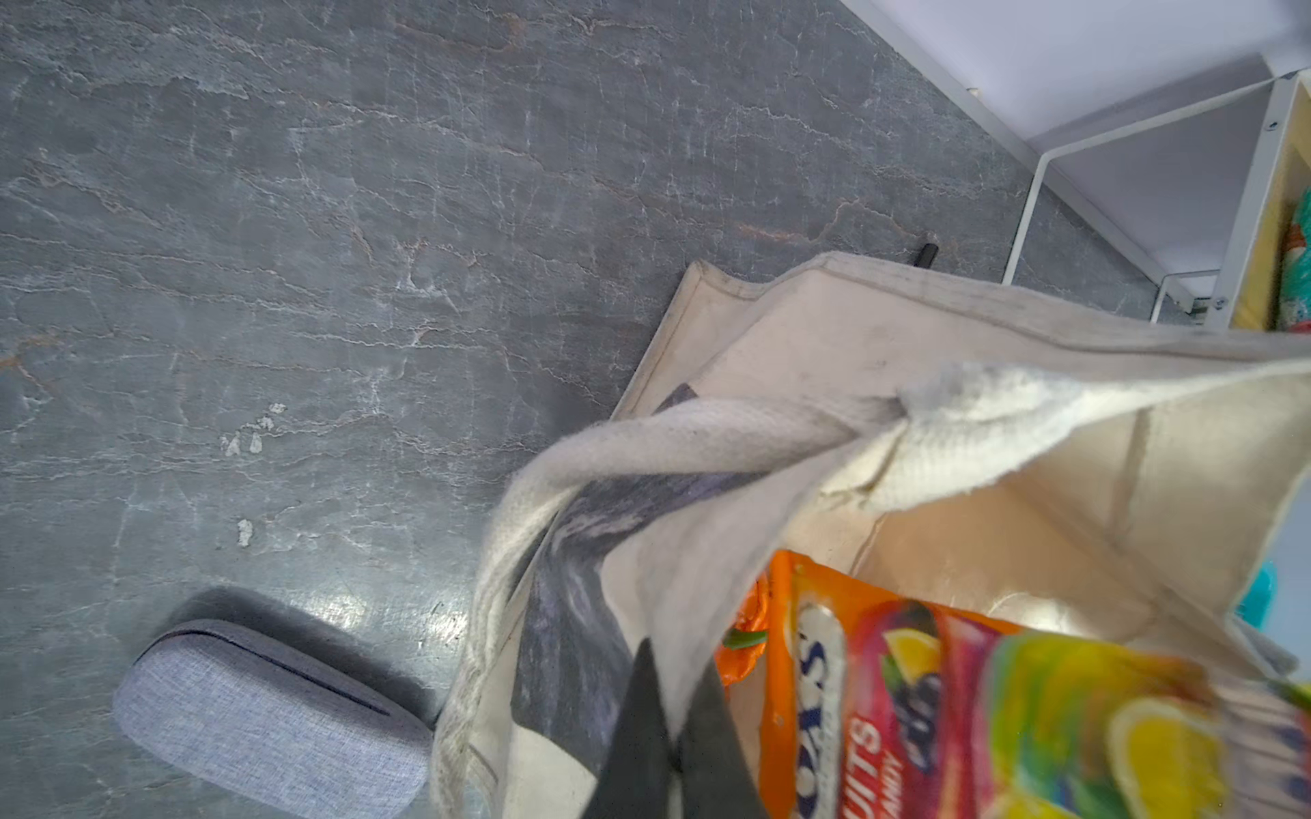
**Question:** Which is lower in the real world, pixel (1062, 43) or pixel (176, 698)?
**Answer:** Pixel (176, 698).

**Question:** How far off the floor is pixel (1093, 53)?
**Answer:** Roughly 0.071 m.

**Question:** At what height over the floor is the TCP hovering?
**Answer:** Roughly 0.239 m.

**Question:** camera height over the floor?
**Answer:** Roughly 0.321 m.

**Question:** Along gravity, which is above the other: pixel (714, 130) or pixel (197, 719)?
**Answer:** Pixel (197, 719).

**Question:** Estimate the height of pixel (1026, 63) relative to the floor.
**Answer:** Roughly 0.033 m.

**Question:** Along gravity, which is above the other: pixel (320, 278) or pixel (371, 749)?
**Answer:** Pixel (371, 749).

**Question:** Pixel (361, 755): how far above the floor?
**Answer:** Roughly 0.036 m.

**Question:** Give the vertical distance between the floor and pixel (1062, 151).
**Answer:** Roughly 0.015 m.

